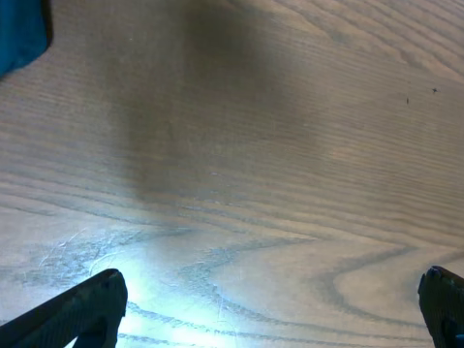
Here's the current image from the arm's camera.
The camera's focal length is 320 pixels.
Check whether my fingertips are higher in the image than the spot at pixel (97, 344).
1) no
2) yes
2) yes
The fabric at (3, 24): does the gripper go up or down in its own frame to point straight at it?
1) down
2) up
2) up
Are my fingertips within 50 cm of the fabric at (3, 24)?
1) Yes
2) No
1) Yes
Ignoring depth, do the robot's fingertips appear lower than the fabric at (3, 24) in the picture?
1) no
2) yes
2) yes
